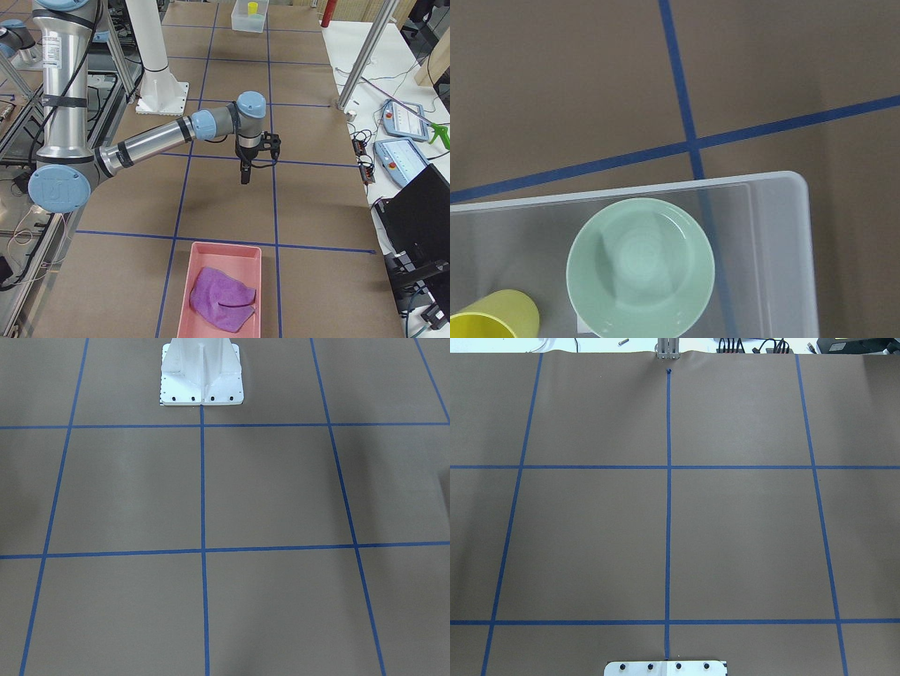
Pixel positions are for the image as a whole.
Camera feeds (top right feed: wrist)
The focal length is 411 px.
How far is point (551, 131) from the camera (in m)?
0.378
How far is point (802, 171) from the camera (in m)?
0.387
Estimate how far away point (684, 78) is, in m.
0.386
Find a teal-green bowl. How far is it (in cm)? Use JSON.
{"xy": [639, 267], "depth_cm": 37.5}
